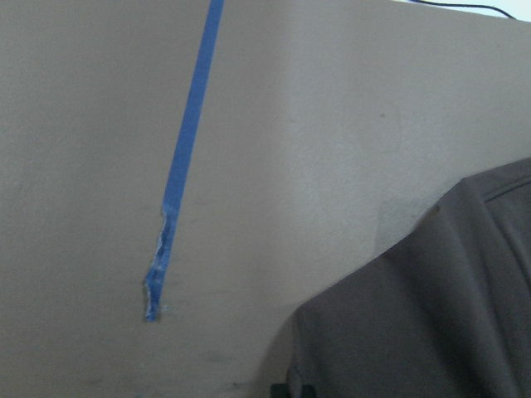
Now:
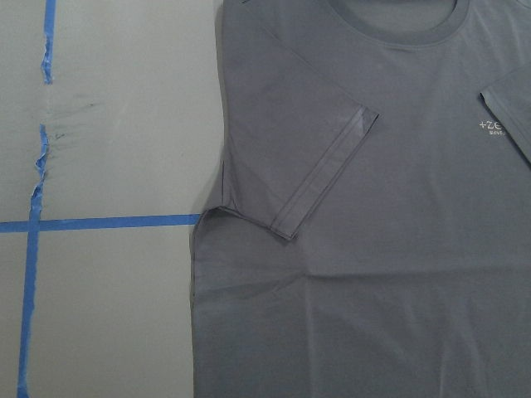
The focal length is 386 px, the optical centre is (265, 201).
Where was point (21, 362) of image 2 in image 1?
out of view
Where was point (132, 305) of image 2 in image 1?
out of view
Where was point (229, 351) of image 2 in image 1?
out of view
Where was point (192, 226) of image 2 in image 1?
out of view
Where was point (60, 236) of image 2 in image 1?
out of view
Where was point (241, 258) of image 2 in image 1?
out of view
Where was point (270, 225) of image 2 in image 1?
out of view
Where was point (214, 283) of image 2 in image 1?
out of view
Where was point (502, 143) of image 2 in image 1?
out of view
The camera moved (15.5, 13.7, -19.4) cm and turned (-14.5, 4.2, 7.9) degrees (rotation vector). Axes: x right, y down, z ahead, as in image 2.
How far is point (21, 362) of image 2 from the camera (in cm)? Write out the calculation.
Same point in image 1: out of view, so can't triangulate
Estimated depth: about 32.9 cm
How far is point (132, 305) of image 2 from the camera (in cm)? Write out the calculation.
Same point in image 1: out of view, so can't triangulate
Estimated depth: about 34.9 cm
